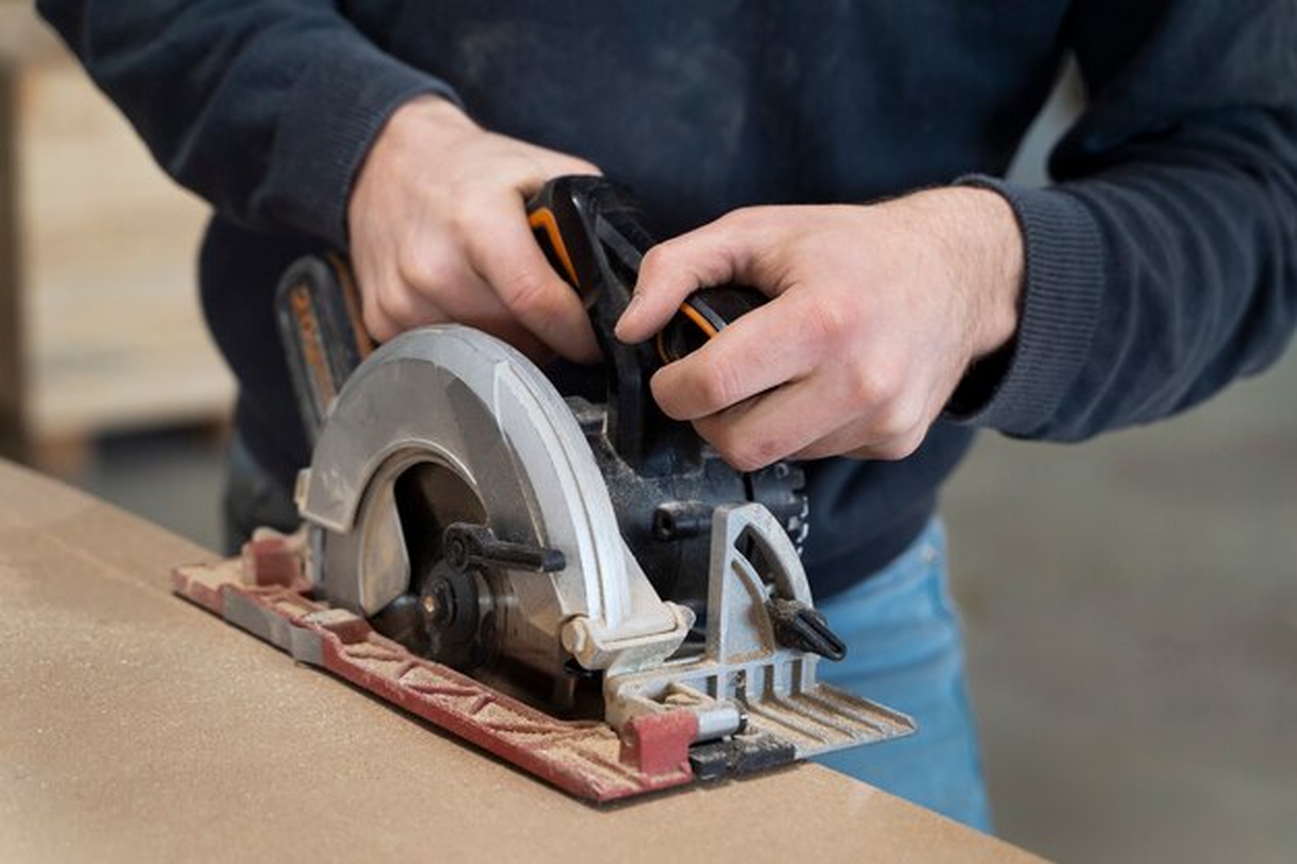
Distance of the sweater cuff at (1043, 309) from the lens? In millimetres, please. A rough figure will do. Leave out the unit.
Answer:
1256
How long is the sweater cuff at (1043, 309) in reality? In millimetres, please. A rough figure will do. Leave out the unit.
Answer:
107
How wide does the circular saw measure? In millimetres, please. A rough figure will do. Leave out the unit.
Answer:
200
